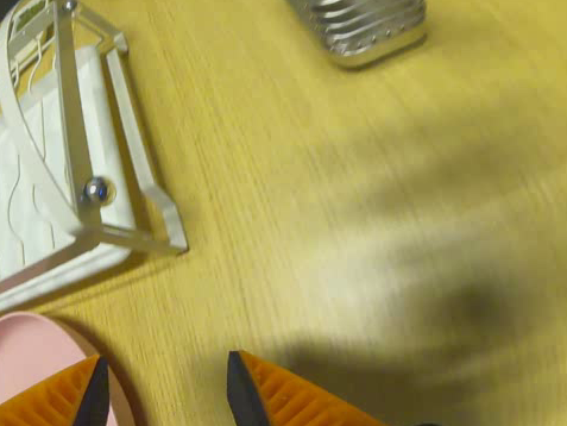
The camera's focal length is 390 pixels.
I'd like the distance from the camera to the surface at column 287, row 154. approx. 22.8 cm
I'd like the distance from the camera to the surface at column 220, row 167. approx. 24.2 cm
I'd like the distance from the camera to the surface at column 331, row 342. approx. 18.7 cm
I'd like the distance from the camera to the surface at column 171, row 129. approx. 26.6 cm
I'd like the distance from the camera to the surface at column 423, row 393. approx. 16.3 cm
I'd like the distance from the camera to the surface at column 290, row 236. approx. 21.3 cm
